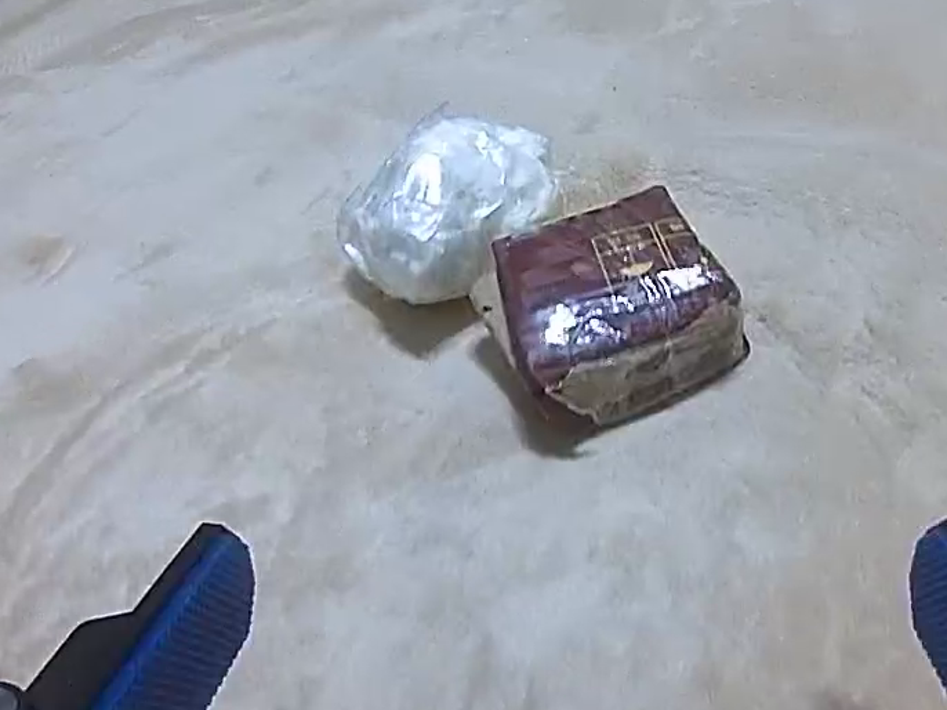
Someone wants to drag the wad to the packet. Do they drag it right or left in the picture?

right

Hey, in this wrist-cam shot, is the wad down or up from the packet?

up

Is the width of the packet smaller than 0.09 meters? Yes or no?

yes

